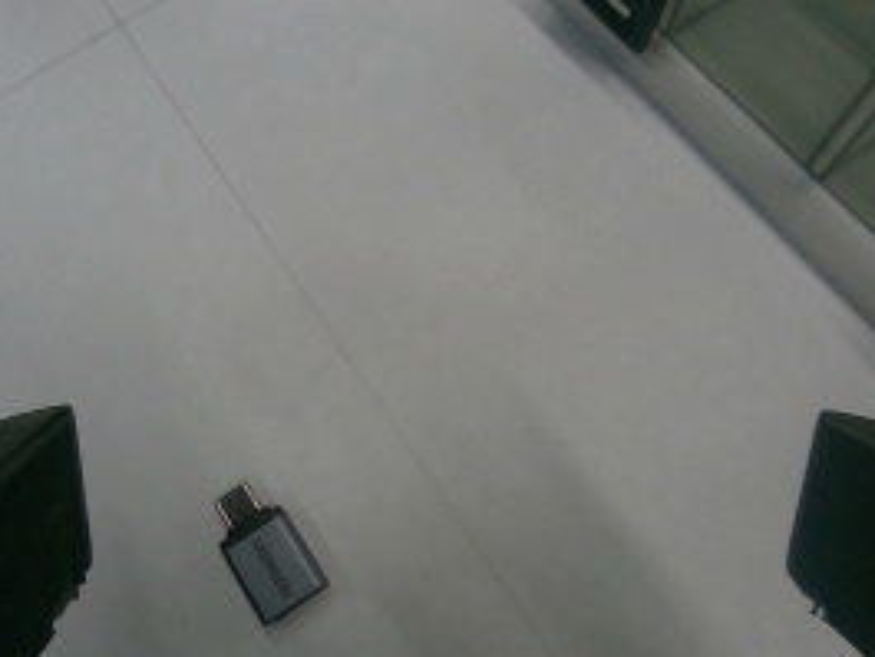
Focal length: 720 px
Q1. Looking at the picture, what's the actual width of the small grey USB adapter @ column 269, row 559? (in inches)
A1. 0.5 inches

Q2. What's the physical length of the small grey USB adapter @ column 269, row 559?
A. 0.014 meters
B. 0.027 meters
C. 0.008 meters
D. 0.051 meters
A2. B. 0.027 meters

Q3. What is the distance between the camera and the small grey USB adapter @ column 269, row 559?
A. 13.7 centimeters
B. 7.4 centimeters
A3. A. 13.7 centimeters

